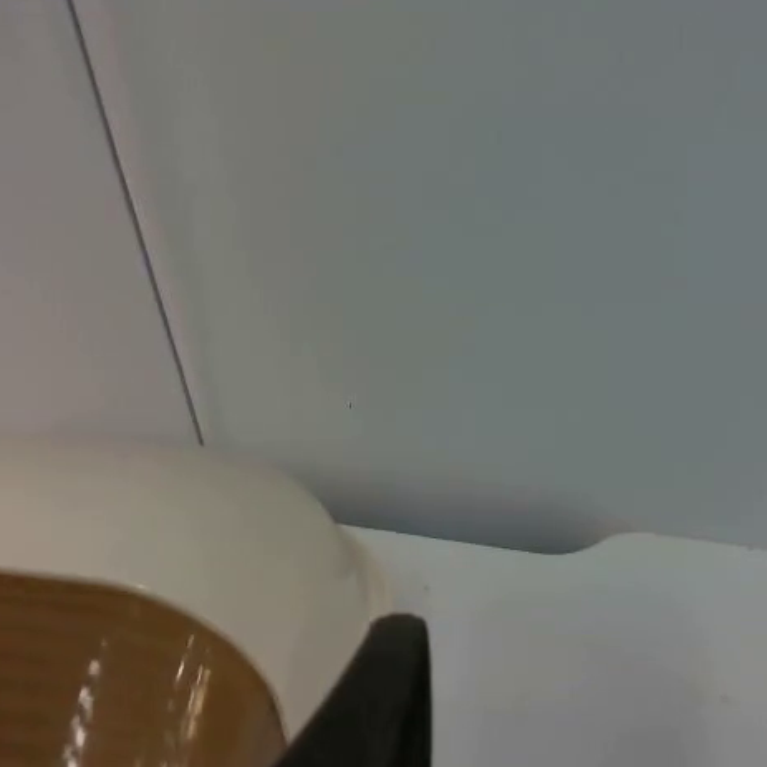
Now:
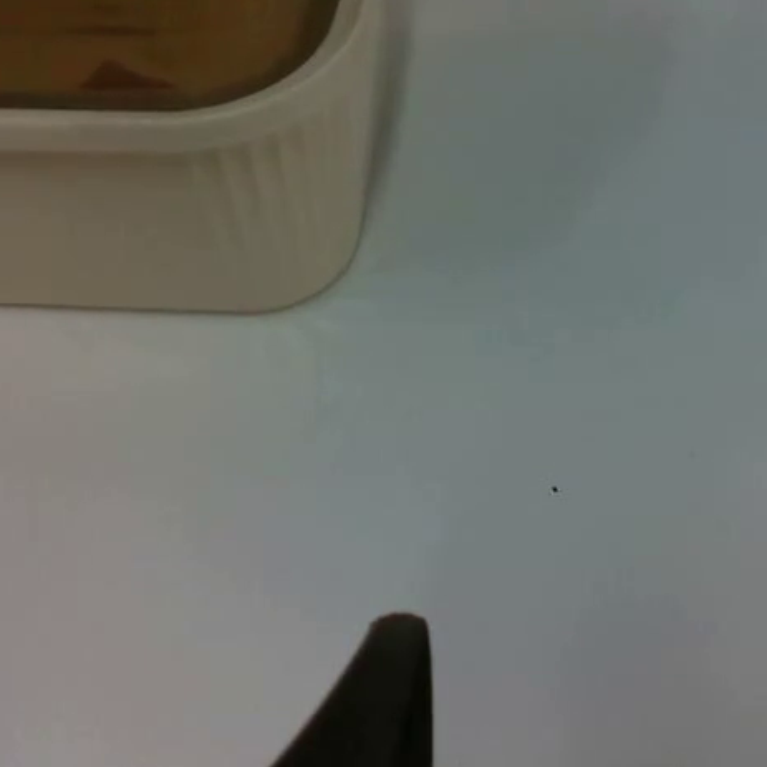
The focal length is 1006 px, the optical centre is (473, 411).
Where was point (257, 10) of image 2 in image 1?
out of view
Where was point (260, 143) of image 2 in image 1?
out of view
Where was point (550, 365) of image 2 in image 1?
out of view
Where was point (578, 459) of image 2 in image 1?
out of view
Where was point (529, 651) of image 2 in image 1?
out of view
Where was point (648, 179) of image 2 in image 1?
out of view
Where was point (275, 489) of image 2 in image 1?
out of view
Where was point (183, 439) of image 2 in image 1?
out of view
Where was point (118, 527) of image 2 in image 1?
out of view
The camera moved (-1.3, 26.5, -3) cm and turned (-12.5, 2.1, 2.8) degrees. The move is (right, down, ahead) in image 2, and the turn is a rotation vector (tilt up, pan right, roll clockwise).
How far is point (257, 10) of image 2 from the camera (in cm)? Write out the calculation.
In image 1: out of view, so can't triangulate
Depth by eye: about 38.0 cm
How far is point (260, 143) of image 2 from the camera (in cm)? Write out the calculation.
In image 1: out of view, so can't triangulate
Depth by eye: about 39.1 cm
